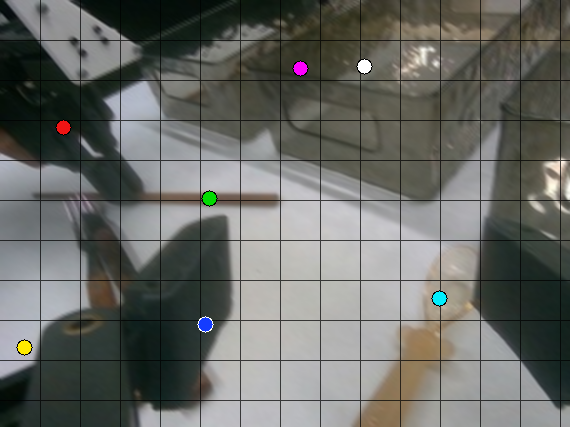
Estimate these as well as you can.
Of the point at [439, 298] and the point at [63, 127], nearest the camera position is the point at [439, 298].
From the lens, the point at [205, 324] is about 82 millimetres away.
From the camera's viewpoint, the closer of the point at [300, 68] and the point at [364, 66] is the point at [300, 68].
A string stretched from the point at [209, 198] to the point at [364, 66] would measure 216 millimetres.
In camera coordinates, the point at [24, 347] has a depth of 245 millimetres.
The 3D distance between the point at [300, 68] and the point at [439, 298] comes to 226 millimetres.
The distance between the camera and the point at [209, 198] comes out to 314 millimetres.
